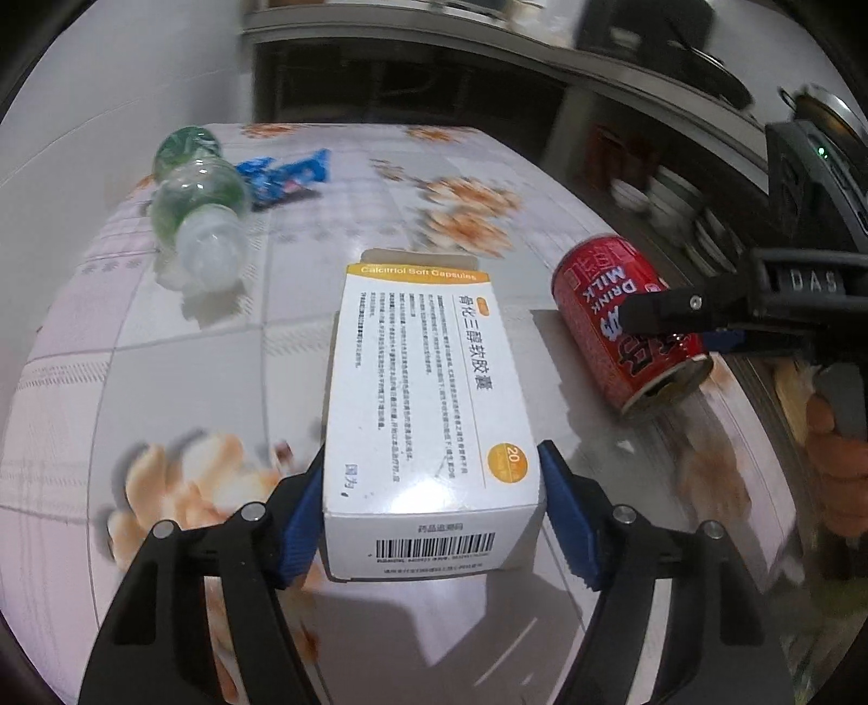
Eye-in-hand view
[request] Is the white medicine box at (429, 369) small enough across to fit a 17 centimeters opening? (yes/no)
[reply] Yes.
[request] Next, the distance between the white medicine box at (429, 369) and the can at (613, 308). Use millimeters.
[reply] 95 millimeters.
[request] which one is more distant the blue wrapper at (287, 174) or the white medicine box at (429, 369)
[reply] The blue wrapper.
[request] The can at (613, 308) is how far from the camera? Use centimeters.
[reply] 14 centimeters.
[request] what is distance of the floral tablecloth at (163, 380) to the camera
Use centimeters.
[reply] 12 centimeters.
